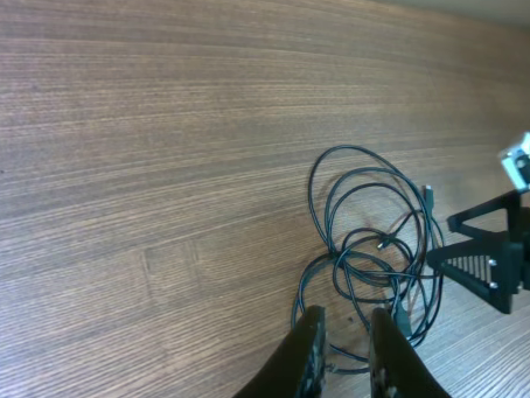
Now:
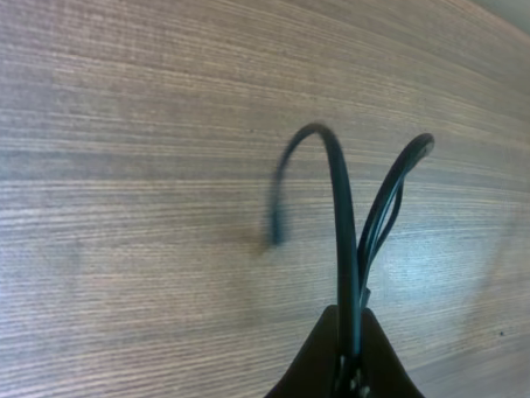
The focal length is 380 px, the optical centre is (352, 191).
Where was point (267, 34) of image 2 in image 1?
[8, 74]
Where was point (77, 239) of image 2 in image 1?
out of view
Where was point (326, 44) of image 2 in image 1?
[88, 68]
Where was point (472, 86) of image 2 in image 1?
[290, 66]
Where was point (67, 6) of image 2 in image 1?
out of view
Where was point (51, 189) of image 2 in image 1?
out of view
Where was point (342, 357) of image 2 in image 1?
on the gripper
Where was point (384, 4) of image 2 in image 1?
[161, 11]
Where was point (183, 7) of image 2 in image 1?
out of view
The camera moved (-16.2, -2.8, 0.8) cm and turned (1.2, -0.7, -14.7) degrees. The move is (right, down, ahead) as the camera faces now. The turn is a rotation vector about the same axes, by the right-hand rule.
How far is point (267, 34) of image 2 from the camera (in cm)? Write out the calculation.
Same point in image 1: (8, 74)
Lens distortion: small
Corrected for the turn = (8, 74) rotated by (-1.2, 0.7, 14.7) degrees = (58, 3)
Disparity in x = 58 − 267 = -209 px
Pixels from centre = 58 − 352 = -294 px
Depth = (focal length × move right − pixels from centre × move ahead) ÷ disparity = (380 × (-16.2) − (-294) × 0.8) ÷ (-209) = (-6156 − (-235.2)) ÷ (-209) = -5920.8 ÷ (-209) = 28.3 cm
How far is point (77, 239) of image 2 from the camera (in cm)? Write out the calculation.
Same point in image 1: out of view, so can't triangulate
Depth by eye ≈ 18.9 cm
